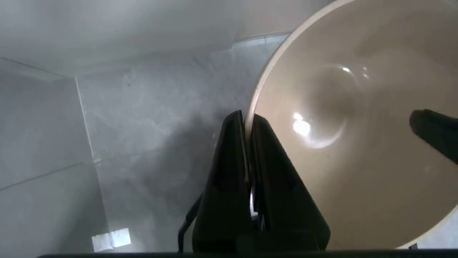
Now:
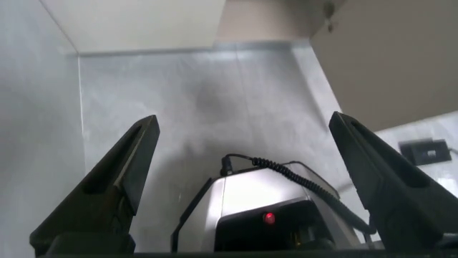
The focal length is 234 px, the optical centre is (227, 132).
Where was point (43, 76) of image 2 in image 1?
[22, 135]
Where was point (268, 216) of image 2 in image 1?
out of view
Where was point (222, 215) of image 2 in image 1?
out of view
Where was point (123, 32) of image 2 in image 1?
[109, 55]
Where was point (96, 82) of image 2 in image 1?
[99, 98]
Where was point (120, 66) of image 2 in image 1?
[122, 74]
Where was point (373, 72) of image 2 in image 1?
out of view
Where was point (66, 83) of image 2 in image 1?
[61, 115]
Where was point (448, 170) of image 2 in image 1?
out of view
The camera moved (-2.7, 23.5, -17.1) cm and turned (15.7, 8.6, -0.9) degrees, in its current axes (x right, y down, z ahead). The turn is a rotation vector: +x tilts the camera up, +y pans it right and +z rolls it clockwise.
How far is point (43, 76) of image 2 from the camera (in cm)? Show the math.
In image 1: (22, 135)
Lens distortion: small
Corrected for the turn = (22, 135) rotated by (-15.7, -8.6, 0.9) degrees = (-63, 203)
Shift in y = 203 - 76 = 127 px
Pixels from centre = 203 - 132 = 71 px
Depth = (focal length · move down - pixels from centre · move ahead) / shift = (234 · 23.5 - 71 · (-17.1)) / 127 = (5499 - (-1214.1)) / 127 = 6713.1 / 127 = 52.9 cm
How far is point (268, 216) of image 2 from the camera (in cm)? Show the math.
In image 1: out of view, so can't triangulate
Depth by eye ≈ 54.8 cm
